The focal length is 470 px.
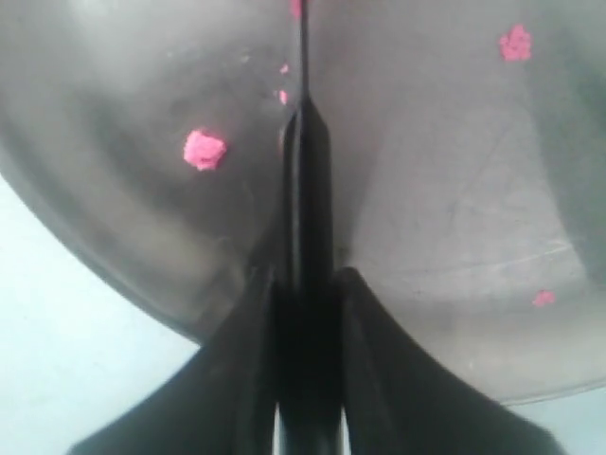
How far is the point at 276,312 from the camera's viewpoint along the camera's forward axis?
110 millimetres

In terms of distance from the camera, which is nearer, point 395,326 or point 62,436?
point 395,326

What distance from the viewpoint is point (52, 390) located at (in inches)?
5.46

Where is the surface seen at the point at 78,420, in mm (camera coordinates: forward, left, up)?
(141, 67, -65)

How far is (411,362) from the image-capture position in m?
0.082

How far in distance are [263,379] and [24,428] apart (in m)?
0.094

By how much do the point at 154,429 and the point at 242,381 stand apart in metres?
0.018

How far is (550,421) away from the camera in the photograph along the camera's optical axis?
0.151 meters

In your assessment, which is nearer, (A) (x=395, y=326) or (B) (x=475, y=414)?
(B) (x=475, y=414)

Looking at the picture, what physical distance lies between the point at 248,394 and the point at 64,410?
91 mm

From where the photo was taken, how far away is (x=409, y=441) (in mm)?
63

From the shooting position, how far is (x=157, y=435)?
0.060 metres

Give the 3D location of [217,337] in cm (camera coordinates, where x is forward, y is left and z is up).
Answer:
(9.1, 1.6, -2.6)

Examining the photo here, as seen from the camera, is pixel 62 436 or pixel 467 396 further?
pixel 62 436

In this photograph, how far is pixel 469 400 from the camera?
71 mm

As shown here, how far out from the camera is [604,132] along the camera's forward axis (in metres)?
0.121
